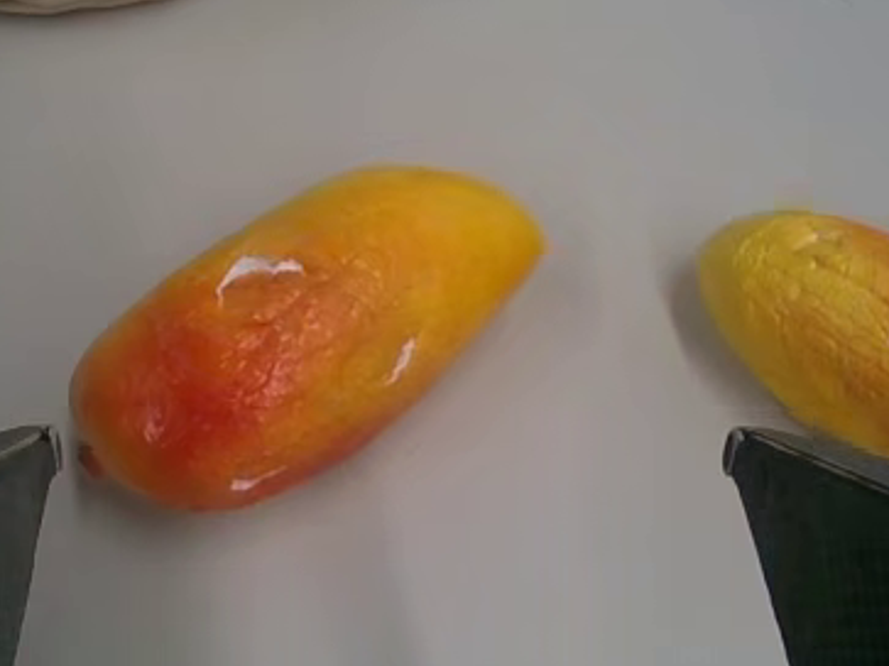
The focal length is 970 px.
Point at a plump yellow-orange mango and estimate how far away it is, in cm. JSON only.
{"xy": [275, 353], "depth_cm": 19.8}
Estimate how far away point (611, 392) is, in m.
0.25
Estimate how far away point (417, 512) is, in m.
0.24
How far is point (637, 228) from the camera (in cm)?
27.6
